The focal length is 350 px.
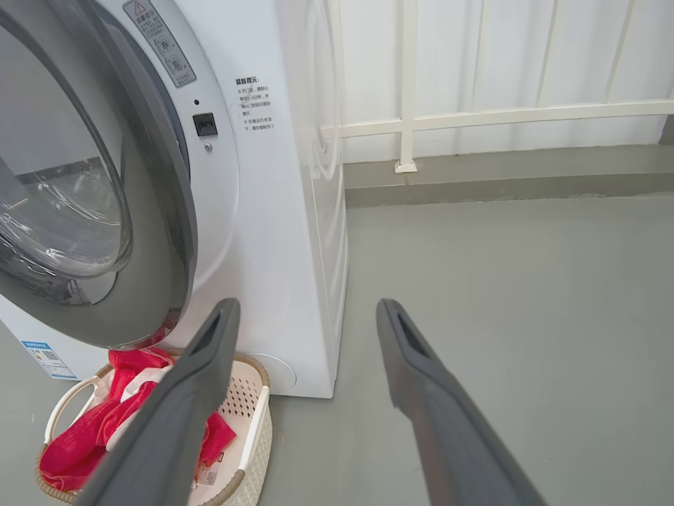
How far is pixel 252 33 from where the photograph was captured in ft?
1.036

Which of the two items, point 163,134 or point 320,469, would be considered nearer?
point 163,134

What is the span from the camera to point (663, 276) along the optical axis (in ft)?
2.854

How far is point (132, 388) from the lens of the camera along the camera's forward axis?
0.486m

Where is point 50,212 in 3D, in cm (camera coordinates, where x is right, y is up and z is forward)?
(-42.4, 6.2, 46.2)

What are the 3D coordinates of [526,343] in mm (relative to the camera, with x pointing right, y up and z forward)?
(380, -183, 725)

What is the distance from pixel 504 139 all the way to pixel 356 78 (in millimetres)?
620

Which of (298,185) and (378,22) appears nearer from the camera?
(298,185)

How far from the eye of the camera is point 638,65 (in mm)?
1205

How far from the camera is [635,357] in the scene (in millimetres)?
676

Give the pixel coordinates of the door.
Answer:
(24, 161)

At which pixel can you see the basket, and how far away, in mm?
[255, 422], 412 mm

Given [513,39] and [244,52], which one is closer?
[244,52]

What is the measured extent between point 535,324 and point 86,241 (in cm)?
85.4

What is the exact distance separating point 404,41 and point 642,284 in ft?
3.112

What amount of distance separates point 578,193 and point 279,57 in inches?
48.75

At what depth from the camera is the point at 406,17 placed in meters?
1.138

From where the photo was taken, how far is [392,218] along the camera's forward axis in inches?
48.49

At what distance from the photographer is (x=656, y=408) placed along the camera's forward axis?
1.916 ft
